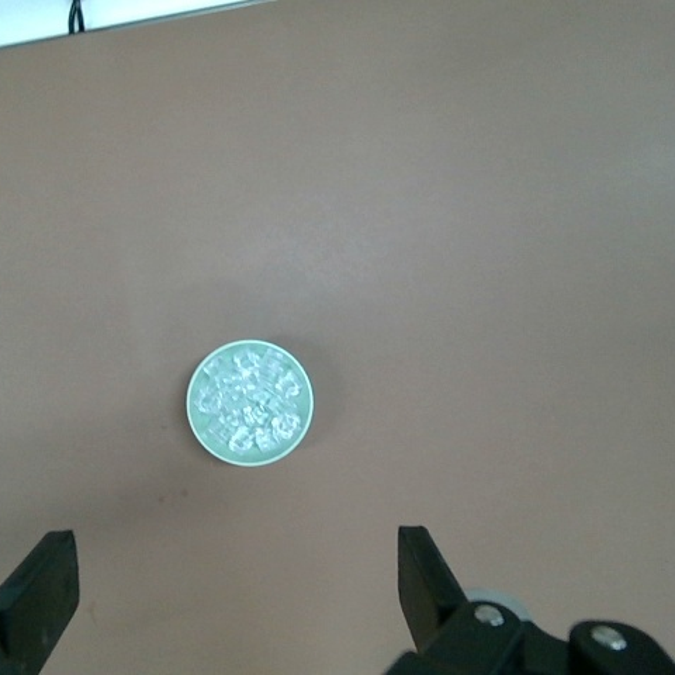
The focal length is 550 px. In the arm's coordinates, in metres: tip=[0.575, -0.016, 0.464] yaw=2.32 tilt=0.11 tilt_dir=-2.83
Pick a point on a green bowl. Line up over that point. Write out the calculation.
Green bowl: pixel (204, 386)
Where the gripper would land: (243, 386)
Gap right in the image: about -0.042 m
Gap up in the image: about 0.002 m
Image right, in the arm's axes = (cos(yaw), sin(yaw)) = (cos(2.32), sin(2.32)) = (-0.681, 0.732)
Image up, in the arm's axes = (-sin(yaw), cos(yaw)) = (-0.732, -0.681)
Move = gap right * image right + gap up * image up = -0.042 * (-0.681, 0.732) + 0.002 * (-0.732, -0.681) = (0.027, -0.032) m
Goal = tip + move = (0.575, -0.016) + (0.027, -0.032) = (0.602, -0.048) m
Length of the move = sqrt(0.027^2 + (-0.032)^2) = 0.042 m
Lined up already (within 0.02 m)? 0.042 >= 0.02, so no
